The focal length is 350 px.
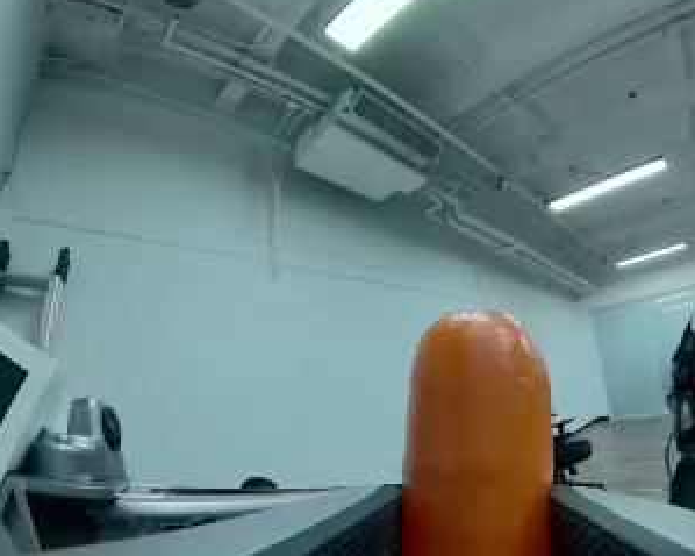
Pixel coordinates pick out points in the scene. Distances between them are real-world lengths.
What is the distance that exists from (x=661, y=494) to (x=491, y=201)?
317.7 cm

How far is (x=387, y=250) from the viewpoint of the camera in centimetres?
280.9

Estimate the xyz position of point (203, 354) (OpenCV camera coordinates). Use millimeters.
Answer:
(-805, 405, 1992)

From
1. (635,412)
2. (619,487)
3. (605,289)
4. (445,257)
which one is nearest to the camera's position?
(619,487)

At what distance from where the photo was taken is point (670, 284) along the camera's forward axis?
3.416 meters

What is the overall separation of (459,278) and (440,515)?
3.212 meters

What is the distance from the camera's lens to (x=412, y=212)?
10.006ft

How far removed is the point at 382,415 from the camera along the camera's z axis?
2.391m

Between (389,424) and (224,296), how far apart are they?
137.5 cm

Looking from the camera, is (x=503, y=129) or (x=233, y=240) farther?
(x=503, y=129)

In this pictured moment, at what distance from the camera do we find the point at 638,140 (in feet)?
8.106

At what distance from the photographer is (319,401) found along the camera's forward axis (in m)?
2.220

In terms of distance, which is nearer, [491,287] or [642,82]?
[642,82]

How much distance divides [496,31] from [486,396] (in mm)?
2524

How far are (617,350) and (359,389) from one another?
159.73 inches

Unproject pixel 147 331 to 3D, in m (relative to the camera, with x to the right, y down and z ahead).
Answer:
(-1.073, 0.262, 1.895)

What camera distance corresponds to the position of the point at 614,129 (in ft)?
7.936

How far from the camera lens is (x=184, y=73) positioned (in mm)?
2217

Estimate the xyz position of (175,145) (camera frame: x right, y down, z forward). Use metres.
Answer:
(-1.085, -0.798, 2.186)

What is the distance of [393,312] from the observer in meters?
2.681

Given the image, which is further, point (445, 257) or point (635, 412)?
point (635, 412)

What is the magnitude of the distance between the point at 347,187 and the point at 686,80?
2.847 metres

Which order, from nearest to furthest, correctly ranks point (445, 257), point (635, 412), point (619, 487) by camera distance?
point (619, 487) < point (445, 257) < point (635, 412)
